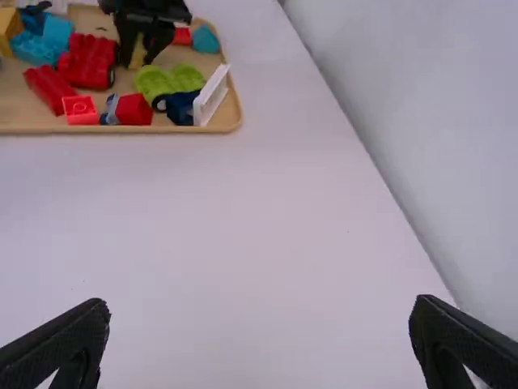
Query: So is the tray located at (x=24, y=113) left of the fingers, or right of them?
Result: Left
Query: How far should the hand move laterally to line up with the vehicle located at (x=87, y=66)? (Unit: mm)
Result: Left by 219 millimetres
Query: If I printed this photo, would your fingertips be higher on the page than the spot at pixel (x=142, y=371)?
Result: Yes
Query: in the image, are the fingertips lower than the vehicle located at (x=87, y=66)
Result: Yes
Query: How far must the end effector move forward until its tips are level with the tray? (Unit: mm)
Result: 296 millimetres
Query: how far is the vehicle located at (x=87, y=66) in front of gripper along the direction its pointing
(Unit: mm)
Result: 354 millimetres
